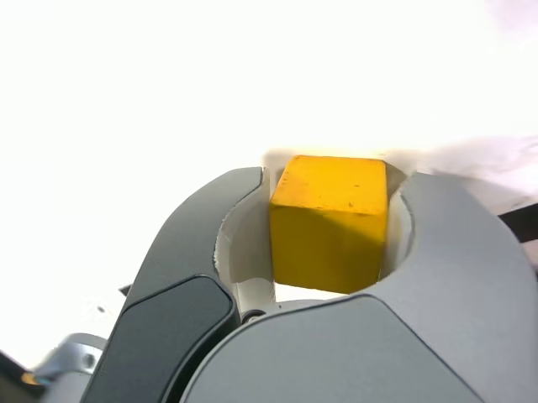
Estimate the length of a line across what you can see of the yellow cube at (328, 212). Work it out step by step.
Physical span ~ 5.4 cm
Endpoints: (324, 290), (331, 157)
Span in the image = sqrt((331 - 324)**2 + (290 - 157)**2) = 133 px
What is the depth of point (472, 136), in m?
0.12
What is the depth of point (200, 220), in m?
0.09
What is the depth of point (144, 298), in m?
0.07
